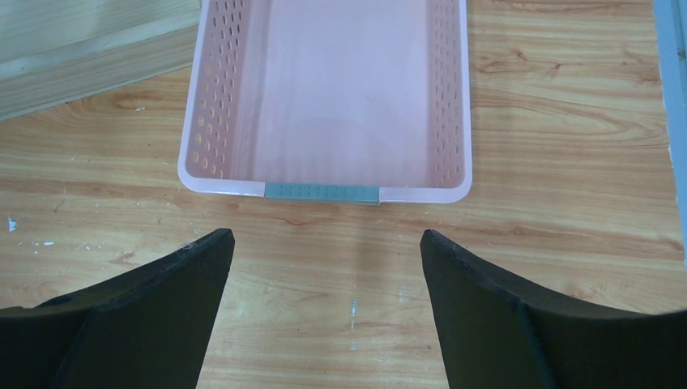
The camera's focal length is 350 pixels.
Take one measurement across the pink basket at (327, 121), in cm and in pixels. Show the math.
Actual size ≈ 20.7 cm
Opposite edges: (188, 101), (469, 101)
Size in pixels = 469 − 188 = 281 px
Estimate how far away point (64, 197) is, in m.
0.331
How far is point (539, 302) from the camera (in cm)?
7.3
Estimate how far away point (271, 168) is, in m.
0.331
